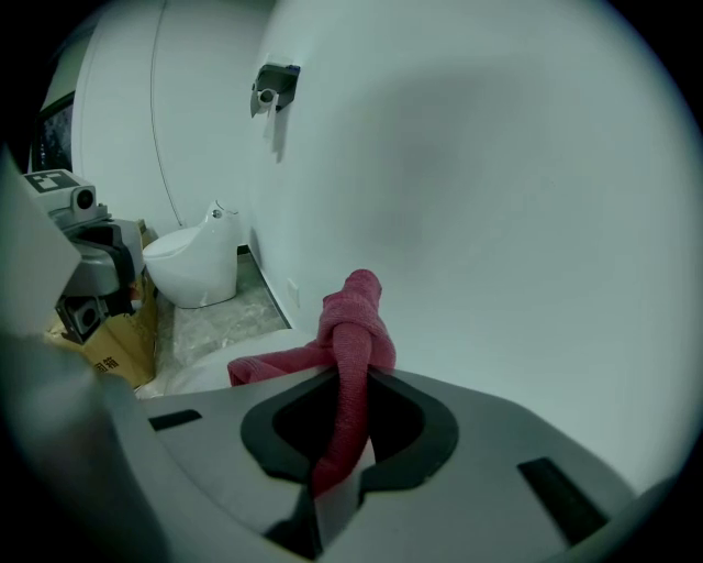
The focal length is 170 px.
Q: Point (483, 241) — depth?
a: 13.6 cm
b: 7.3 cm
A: a
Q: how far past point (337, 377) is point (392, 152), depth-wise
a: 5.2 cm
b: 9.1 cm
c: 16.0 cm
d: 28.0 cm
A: b
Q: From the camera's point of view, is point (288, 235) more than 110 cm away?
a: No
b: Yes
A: a
